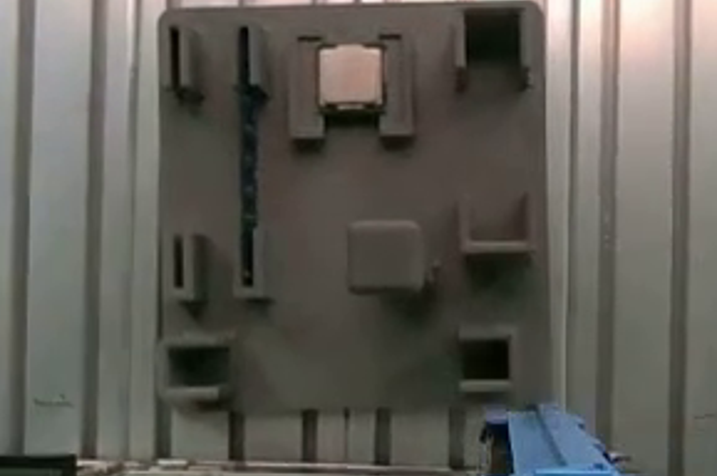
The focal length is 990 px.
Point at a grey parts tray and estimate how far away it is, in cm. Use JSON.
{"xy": [348, 147], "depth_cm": 53.0}
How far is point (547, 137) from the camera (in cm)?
54.1
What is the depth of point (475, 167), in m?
0.53
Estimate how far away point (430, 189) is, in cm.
53.0
